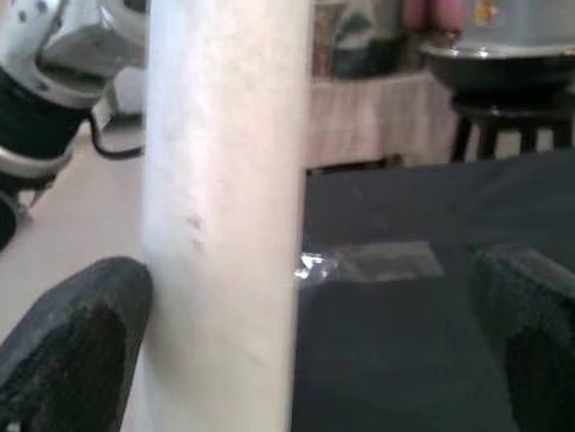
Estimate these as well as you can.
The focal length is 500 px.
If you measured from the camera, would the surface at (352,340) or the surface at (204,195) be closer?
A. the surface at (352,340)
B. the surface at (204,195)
B
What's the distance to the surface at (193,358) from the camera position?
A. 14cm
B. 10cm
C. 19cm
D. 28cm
B
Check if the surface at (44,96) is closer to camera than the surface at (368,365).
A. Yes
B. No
A
